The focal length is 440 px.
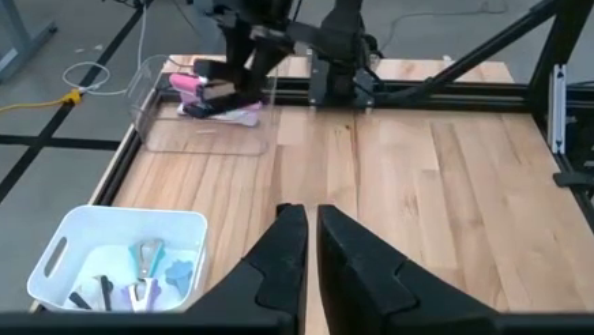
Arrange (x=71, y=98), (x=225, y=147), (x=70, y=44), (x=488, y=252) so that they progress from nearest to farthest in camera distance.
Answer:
(x=488, y=252) → (x=225, y=147) → (x=71, y=98) → (x=70, y=44)

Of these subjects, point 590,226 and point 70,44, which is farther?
point 70,44

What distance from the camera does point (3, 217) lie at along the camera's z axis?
5.805 ft

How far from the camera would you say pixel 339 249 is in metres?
0.08

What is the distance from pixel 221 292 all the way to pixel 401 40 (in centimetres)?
287.3

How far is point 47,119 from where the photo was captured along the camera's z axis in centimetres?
225.0

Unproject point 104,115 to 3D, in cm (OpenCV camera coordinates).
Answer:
(-101.8, -27.7, 226.1)

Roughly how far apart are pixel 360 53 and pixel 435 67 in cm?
25.1

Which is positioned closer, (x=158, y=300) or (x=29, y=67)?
(x=158, y=300)

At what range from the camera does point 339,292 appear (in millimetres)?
84

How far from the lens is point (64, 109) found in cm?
230.9

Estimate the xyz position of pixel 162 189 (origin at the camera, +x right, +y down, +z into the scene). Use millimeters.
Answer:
(-221, 37, 715)

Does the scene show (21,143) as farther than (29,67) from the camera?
No

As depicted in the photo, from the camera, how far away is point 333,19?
760 millimetres

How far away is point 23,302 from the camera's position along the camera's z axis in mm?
1489

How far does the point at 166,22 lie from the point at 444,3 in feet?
6.42

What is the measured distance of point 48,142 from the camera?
2.11 meters

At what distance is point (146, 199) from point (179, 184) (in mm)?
58

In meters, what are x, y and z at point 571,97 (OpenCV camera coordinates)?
(0.522, -0.135, 0.860)

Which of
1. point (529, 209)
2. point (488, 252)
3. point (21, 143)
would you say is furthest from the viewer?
point (21, 143)

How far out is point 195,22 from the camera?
3032 mm

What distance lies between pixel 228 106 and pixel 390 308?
55.6cm

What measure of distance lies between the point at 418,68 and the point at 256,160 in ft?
1.45
